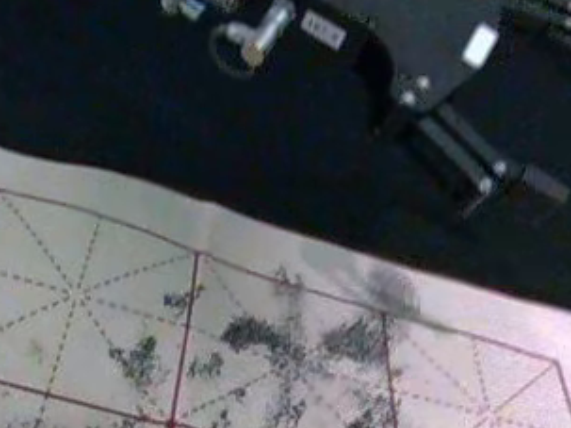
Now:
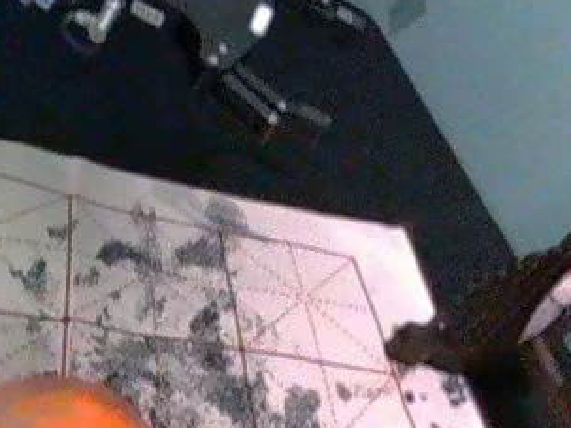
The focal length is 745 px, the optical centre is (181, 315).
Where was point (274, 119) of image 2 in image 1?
[487, 185]
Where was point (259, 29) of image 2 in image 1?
[475, 59]
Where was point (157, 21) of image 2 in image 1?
[335, 41]
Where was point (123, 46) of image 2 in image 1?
[286, 71]
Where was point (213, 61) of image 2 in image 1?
[409, 99]
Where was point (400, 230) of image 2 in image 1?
out of view
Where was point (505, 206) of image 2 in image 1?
out of view
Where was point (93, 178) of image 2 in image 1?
[228, 230]
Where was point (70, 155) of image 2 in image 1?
[203, 200]
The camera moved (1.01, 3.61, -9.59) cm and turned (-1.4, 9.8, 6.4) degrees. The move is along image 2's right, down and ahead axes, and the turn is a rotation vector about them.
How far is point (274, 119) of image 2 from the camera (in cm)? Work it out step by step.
In image 1: (487, 185)
Lens distortion: small
Without the rotation = (487, 185) rotated by (1.4, -9.8, -6.4) degrees = (332, 148)
Disparity in x = 332 − 274 = 58 px
Pixels from centre = 332 − 181 = 151 px
Depth = (focal length × move right − pixels from centre × move ahead) ÷ disparity = (745 × 1.01 − 151 × (-9.59)) ÷ 58 = (752.45 − (-1448.09)) ÷ 58 = 2200.54 ÷ 58 = 37.9 cm
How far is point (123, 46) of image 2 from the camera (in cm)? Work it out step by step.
In image 1: (286, 71)
Lens distortion: small
Without the rotation = (286, 71) rotated by (1.4, -9.8, -6.4) degrees = (130, 49)
Disparity in x = 130 − 123 = 7 px, too small to triangulate
Estimated depth ≈ 59.8 cm
